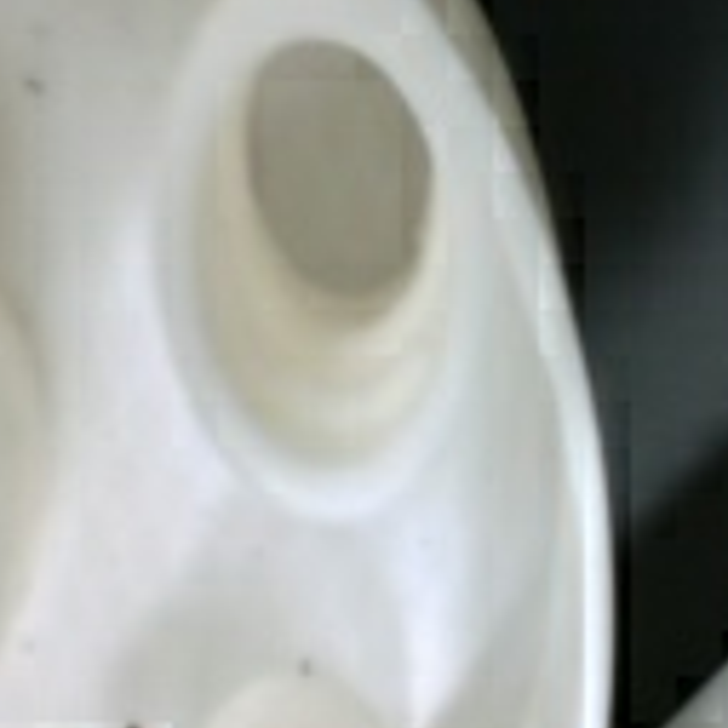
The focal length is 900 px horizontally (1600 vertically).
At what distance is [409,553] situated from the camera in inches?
4.77

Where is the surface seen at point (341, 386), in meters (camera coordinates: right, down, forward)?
(-0.003, 0.001, 0.102)

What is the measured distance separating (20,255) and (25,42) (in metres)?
0.015

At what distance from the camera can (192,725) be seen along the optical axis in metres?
0.128

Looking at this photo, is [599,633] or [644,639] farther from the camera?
[644,639]

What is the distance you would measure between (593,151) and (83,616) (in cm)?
7.5

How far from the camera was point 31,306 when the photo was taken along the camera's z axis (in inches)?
4.52

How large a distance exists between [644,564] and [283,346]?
58 mm

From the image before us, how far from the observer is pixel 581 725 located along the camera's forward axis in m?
0.099

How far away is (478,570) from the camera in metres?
0.121

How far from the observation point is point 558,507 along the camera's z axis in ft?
0.370

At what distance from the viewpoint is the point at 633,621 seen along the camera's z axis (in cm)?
12.9

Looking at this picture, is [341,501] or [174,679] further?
[174,679]

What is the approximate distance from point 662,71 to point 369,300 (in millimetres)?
41

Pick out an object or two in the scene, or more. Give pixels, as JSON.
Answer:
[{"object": "round white plastic disc seat", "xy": [151, 346]}]

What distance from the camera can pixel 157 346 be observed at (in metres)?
0.117

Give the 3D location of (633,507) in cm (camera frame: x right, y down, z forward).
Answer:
(3.8, 1.1, 12.5)
